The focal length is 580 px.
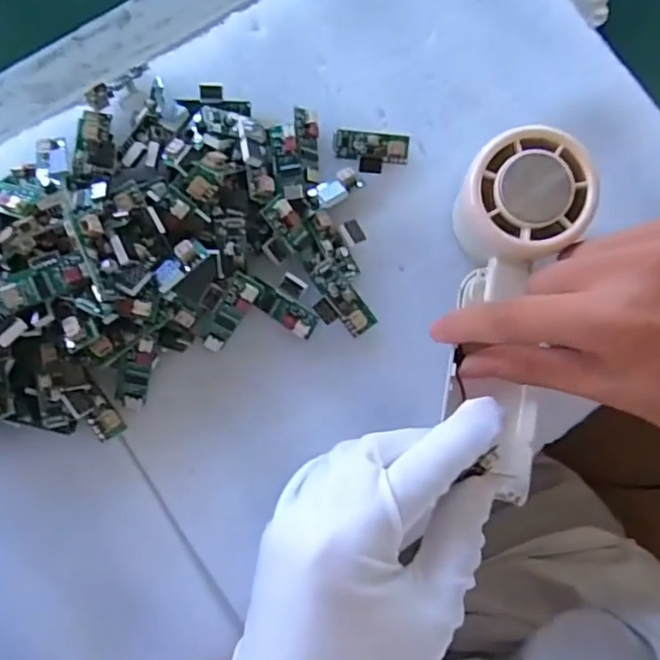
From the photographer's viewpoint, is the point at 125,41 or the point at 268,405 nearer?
the point at 268,405

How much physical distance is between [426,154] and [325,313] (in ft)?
0.34

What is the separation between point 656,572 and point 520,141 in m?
0.36

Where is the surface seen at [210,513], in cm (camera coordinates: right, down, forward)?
(-5.6, 8.5, 26.8)

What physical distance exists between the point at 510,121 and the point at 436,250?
8.5cm

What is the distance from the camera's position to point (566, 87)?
314 millimetres

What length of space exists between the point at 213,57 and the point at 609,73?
21.6 centimetres

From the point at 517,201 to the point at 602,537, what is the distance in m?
0.32

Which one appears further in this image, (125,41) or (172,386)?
(125,41)

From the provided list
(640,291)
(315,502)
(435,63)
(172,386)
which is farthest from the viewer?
(435,63)

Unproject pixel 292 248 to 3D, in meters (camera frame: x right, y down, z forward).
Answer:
(-0.018, -0.039, 0.276)

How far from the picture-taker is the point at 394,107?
0.31m

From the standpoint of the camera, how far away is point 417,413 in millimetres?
279

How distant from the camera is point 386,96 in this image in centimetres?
30.8

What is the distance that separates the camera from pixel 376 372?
0.923ft

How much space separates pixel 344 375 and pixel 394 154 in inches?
4.52

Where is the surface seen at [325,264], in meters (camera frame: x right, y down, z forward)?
(-0.002, -0.032, 0.277)

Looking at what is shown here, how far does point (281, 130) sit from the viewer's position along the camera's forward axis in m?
0.28

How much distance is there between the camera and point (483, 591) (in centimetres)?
41.4

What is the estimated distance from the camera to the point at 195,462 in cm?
27.1

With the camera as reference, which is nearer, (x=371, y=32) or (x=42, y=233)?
(x=42, y=233)

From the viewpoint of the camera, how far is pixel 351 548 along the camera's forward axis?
0.654ft

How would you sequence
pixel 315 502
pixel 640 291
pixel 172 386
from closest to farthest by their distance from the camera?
pixel 640 291 < pixel 315 502 < pixel 172 386
